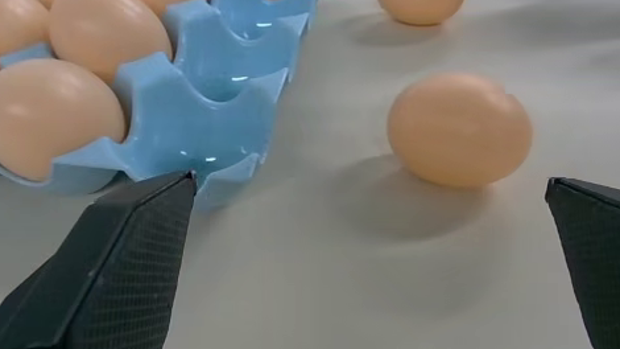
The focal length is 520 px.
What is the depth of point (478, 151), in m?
0.17
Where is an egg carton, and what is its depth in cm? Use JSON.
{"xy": [199, 111], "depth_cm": 18.8}
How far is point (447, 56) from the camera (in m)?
0.28
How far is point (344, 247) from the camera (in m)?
0.17
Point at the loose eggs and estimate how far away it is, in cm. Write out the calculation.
Pixel: (458, 128)
Edge pixels: (387, 130), (532, 130)
Size in pixels = 532 − 387 = 145 px
Physical size ≈ 5.0 cm
Depth = focal length × physical size ÷ size in pixels = 520 × 5.0 ÷ 145 = 17.9 cm
